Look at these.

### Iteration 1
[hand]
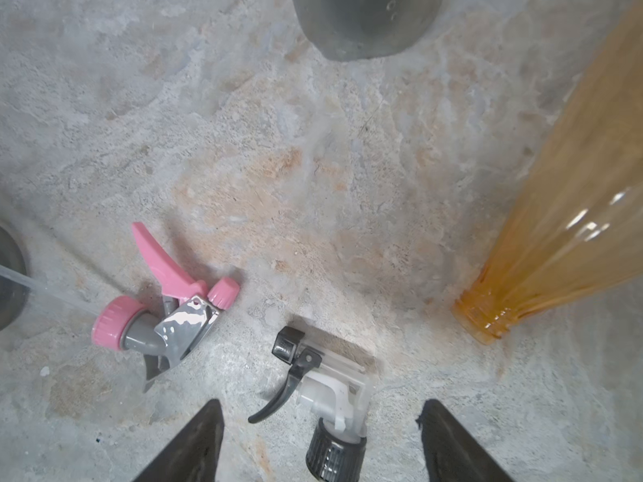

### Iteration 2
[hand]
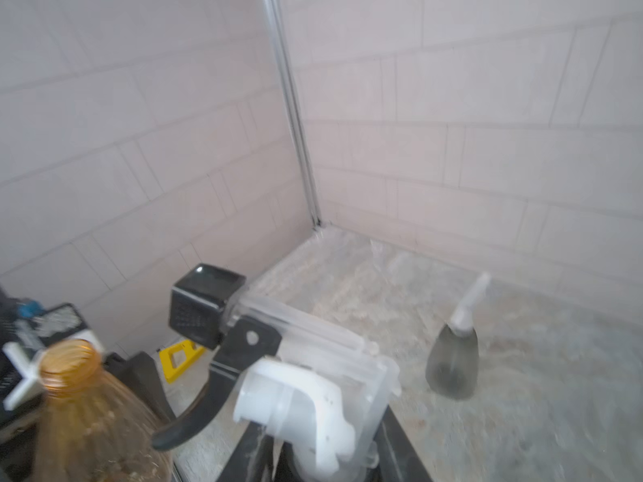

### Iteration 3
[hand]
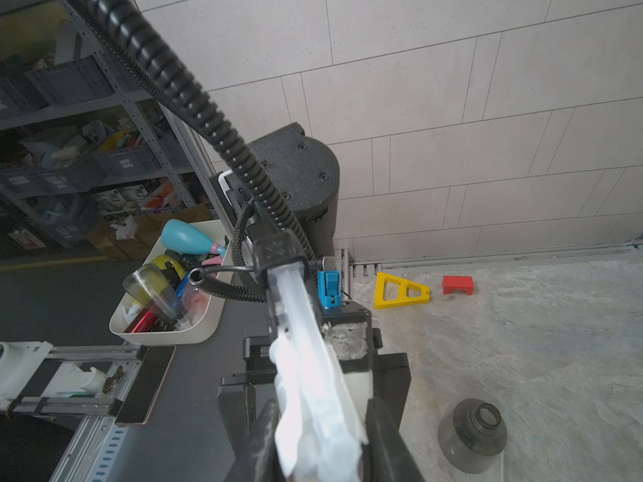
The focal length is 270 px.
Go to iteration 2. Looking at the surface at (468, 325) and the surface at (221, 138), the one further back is the surface at (221, 138).
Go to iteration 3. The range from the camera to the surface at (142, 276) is 65.3 centimetres.
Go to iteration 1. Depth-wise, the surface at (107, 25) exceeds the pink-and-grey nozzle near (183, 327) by 2.8 centimetres.
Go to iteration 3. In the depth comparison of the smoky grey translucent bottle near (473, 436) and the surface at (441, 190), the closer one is the smoky grey translucent bottle near (473, 436).
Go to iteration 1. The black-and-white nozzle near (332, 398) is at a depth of 16.0 centimetres.
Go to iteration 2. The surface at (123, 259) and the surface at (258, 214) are 37.4 centimetres apart.
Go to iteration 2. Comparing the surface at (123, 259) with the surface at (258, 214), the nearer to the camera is the surface at (123, 259).
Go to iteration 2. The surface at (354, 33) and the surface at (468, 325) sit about 59.6 centimetres from each other.
